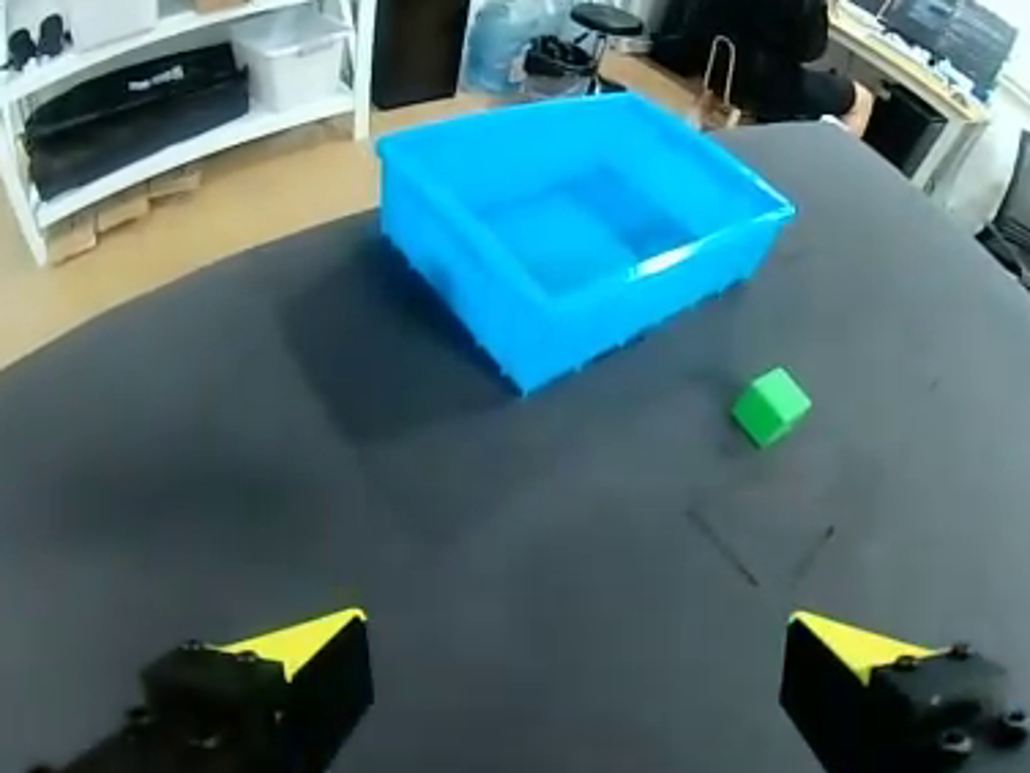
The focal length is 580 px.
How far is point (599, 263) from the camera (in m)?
0.37
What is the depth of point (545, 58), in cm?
169.6
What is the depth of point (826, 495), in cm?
31.1
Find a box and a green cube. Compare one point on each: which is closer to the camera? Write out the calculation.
Box: pixel (577, 304), depth ≈ 25.1 cm
Green cube: pixel (769, 408), depth ≈ 30.4 cm
Compare the depths: 25.1 < 30.4
Answer: box
